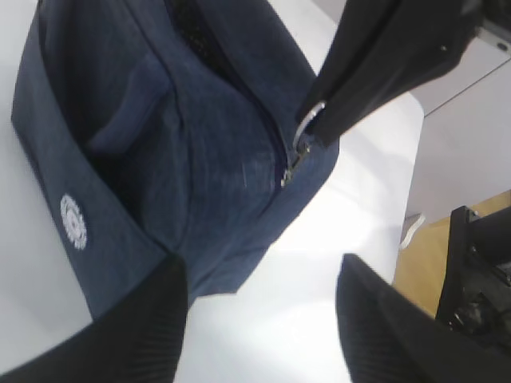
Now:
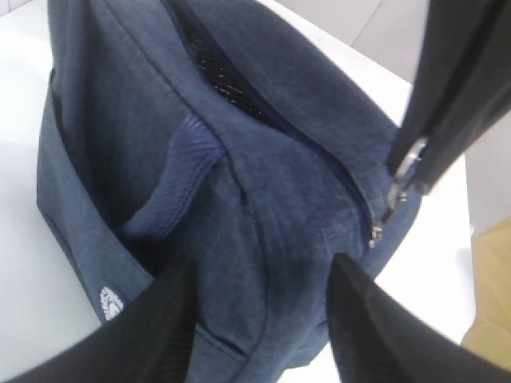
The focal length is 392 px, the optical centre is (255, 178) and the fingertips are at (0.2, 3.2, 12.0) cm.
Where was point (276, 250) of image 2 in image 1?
[201, 169]
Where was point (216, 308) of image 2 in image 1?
[153, 215]
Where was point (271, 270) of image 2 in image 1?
[195, 184]
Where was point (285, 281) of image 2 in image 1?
[205, 194]
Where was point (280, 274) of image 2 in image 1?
[201, 188]
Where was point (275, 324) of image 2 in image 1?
[194, 226]
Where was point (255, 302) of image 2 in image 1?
[181, 208]
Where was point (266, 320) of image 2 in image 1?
[187, 223]
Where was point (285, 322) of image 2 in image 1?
[202, 227]
